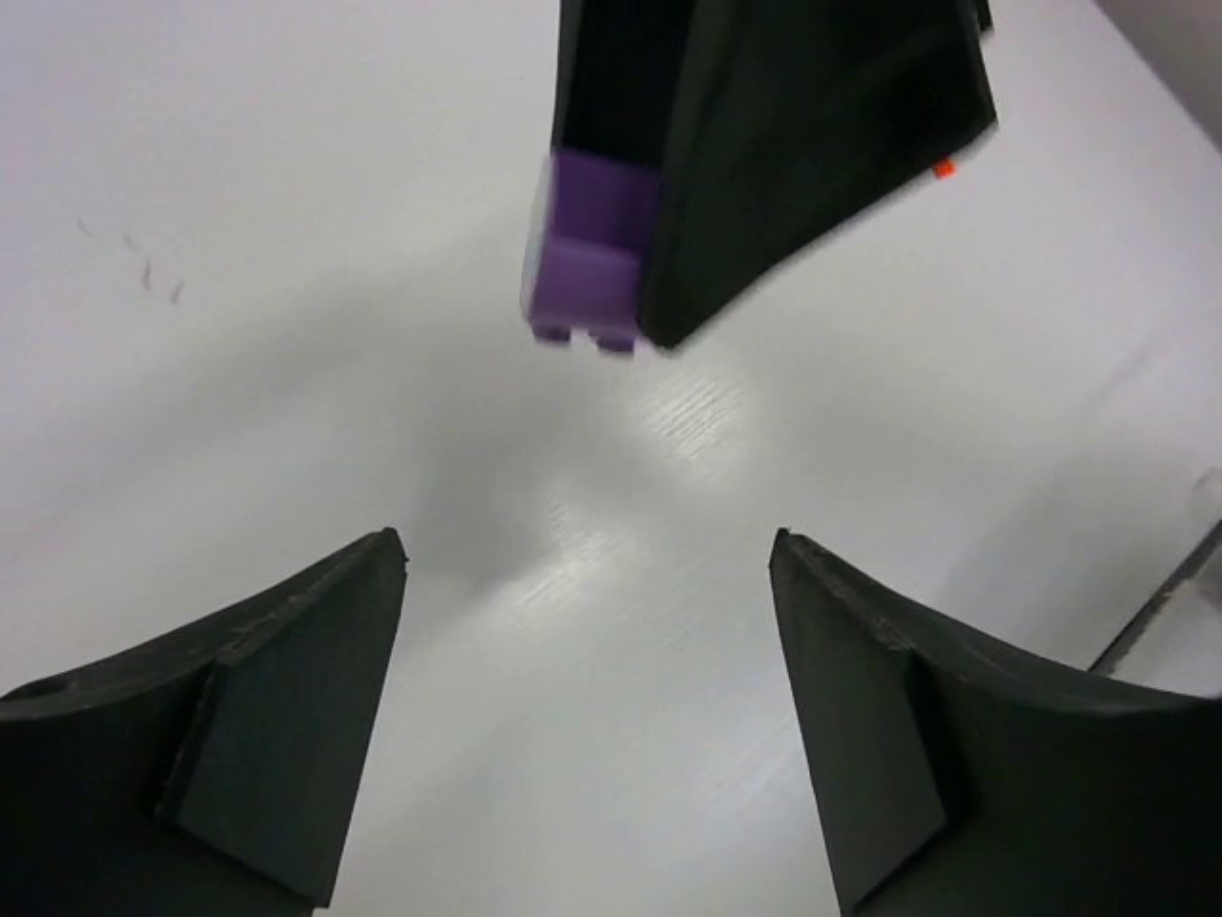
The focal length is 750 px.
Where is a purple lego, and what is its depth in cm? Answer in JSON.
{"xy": [600, 218], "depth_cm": 15.7}
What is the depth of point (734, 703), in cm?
39.2
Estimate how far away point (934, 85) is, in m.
0.146
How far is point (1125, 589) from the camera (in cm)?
47.4
